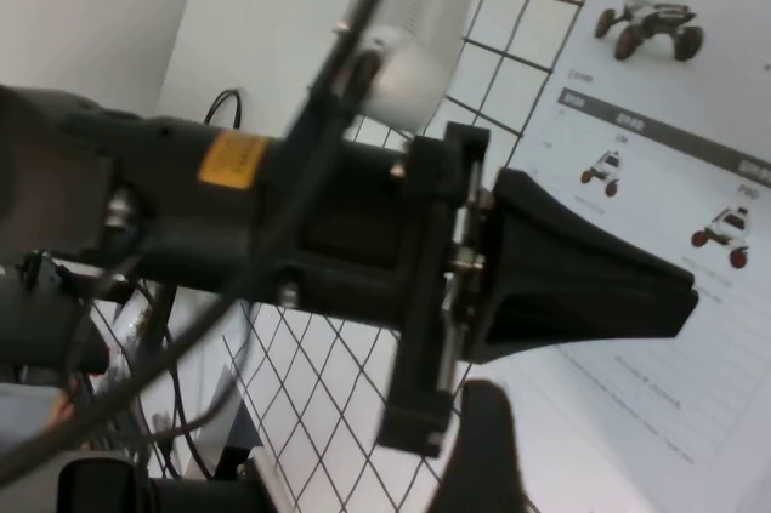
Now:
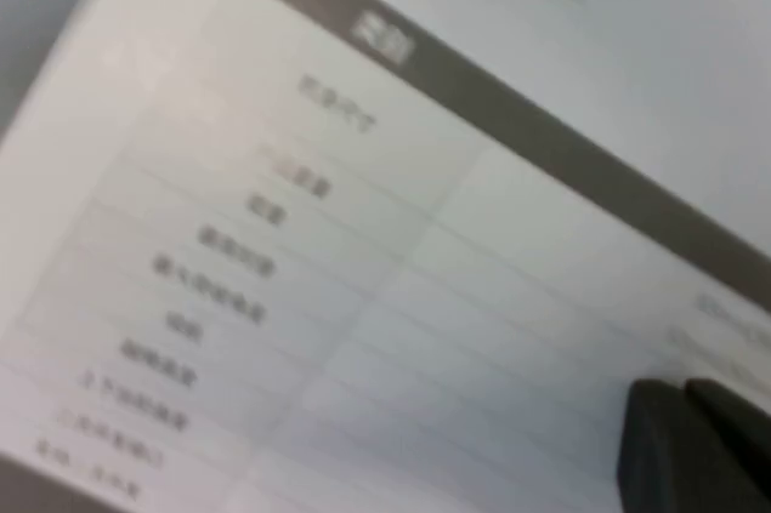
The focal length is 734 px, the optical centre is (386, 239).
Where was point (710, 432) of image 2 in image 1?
on the gripper
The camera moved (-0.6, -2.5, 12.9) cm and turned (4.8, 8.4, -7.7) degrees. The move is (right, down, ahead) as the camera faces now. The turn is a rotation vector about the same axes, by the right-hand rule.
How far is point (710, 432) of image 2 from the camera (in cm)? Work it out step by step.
Same point in image 1: it moves with the camera, so can't triangulate
Estimated depth ≈ 9.8 cm
